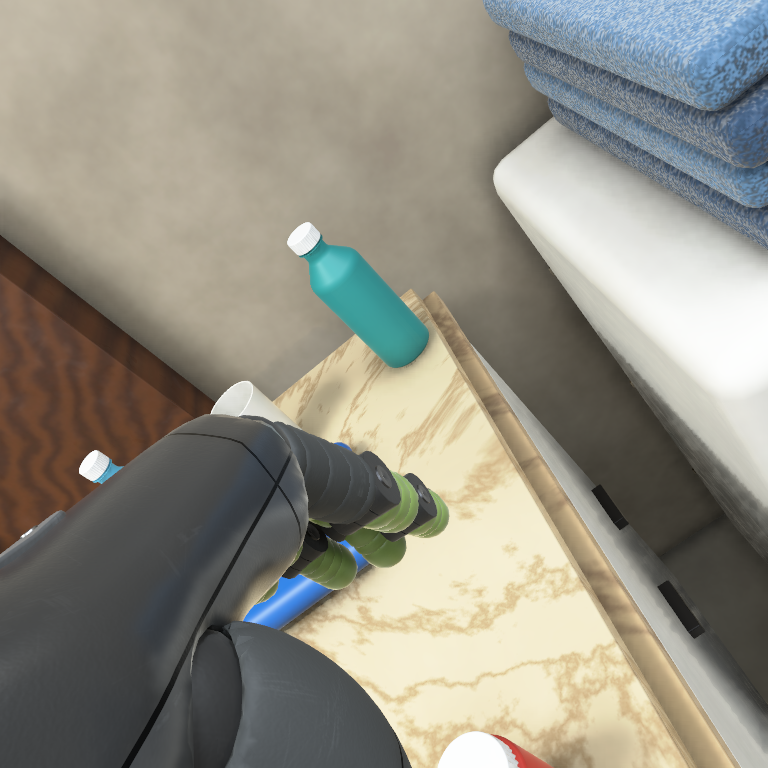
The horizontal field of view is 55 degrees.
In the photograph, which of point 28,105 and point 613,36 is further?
point 28,105

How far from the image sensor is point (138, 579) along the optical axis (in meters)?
0.090

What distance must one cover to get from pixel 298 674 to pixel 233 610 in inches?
0.55

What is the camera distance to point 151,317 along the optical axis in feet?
3.197

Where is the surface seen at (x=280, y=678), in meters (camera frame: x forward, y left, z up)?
(0.094, 0.013, -0.038)

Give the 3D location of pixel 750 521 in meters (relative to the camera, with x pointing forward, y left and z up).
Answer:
(1.023, -0.511, -0.192)

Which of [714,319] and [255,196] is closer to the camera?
[714,319]

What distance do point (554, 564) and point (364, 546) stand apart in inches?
15.62

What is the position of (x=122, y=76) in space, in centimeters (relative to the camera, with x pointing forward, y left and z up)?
(81.2, 28.9, 34.0)

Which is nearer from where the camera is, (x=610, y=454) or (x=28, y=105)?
(x=28, y=105)

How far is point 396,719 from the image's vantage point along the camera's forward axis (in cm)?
58.3

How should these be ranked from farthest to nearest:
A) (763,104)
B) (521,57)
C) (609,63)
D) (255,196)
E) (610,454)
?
(610,454) > (255,196) > (521,57) > (609,63) > (763,104)

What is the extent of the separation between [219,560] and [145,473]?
0.070 feet

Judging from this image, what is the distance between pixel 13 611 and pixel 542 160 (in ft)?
2.813

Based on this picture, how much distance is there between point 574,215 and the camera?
0.752 metres

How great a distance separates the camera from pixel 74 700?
0.074 metres

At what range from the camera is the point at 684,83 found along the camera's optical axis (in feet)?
1.561

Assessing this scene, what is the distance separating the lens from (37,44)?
777 mm

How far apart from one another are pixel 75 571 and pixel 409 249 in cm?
94.2

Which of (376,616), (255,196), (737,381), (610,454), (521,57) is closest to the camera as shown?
(737,381)

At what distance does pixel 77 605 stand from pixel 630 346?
789mm

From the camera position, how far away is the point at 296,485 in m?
0.133

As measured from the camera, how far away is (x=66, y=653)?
3.01 inches
